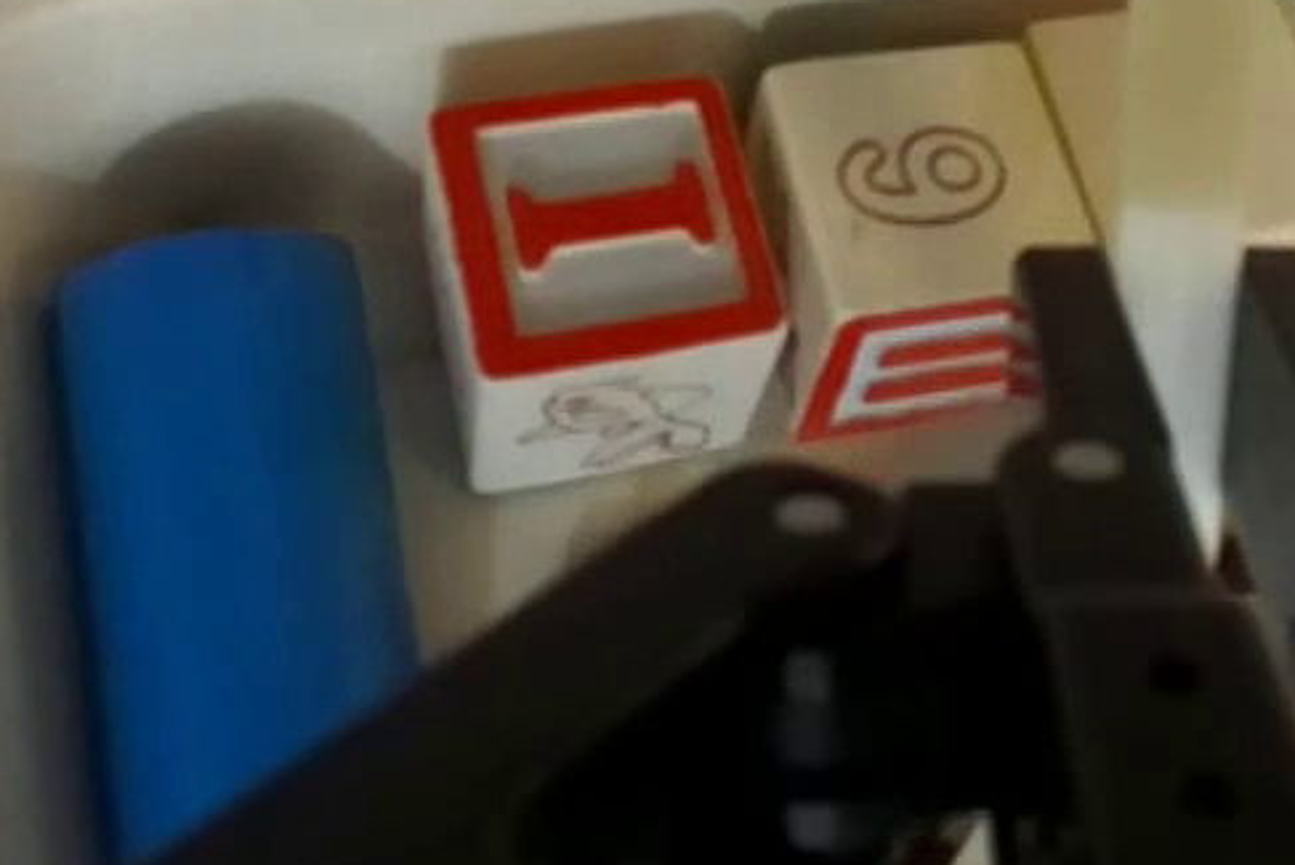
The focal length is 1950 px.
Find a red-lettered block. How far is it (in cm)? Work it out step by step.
Position in the image: (910, 161)
Edge pixels: (785, 253), (1082, 208)
Span in the image = √((1082 - 785)² + (253 - 208)²) = 300 px
Real span ≈ 3.6 cm
Depth = focal length · real span / span in the image = 1950 · 3.6 / 300 = 23.4 cm
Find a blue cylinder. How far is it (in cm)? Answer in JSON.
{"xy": [214, 352], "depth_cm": 18.5}
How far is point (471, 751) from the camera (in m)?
0.099
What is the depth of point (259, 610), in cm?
17.9
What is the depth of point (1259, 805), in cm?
8.9
